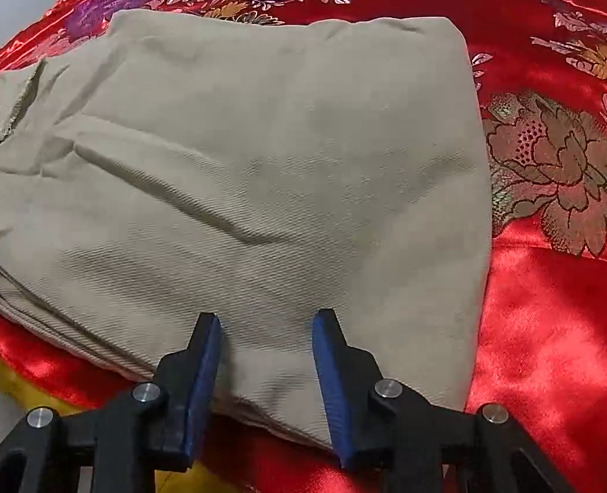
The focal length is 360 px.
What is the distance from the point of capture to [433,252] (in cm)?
11.3

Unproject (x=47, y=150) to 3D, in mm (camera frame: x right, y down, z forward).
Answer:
(-150, -56, 165)

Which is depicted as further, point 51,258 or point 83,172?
point 83,172

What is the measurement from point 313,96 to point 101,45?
218 mm

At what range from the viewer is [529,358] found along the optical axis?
3.85 inches

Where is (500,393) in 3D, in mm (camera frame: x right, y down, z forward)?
(64, 47, 95)

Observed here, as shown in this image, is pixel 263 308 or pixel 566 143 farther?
pixel 566 143

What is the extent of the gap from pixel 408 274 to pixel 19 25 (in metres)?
2.527

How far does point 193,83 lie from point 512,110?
0.548ft

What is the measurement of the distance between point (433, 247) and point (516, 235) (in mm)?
40

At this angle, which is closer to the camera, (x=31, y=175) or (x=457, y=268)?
(x=457, y=268)

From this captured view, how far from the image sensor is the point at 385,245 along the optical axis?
11.6cm

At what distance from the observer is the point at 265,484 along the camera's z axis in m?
0.087

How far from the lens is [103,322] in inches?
4.18

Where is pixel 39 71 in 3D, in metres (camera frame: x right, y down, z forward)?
(-0.239, -0.160, 0.231)

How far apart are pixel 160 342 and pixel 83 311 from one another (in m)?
0.033

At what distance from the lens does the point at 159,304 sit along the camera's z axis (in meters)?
0.112

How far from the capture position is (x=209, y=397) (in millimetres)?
83

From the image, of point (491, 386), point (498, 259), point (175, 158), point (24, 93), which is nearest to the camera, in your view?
point (491, 386)

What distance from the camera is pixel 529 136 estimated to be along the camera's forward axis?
0.140 metres

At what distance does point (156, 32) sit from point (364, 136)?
0.180m

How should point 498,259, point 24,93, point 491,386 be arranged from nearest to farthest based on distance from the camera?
point 491,386, point 498,259, point 24,93

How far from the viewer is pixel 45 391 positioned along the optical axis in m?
0.099
